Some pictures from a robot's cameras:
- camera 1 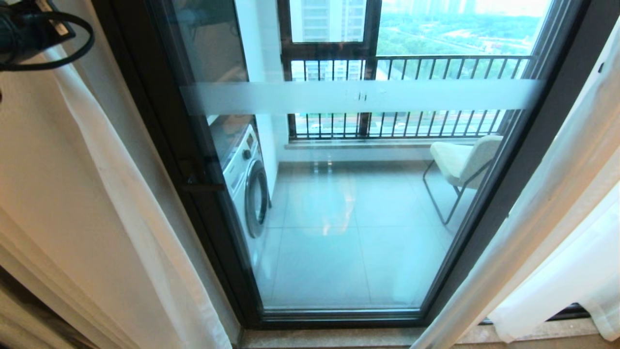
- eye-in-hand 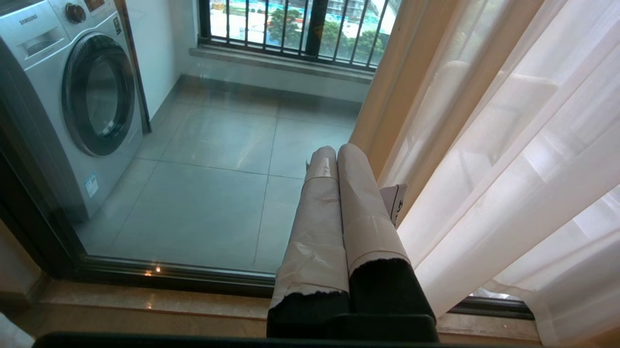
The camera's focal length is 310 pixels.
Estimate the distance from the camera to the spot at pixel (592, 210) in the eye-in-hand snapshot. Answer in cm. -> roughly 82.8 centimeters
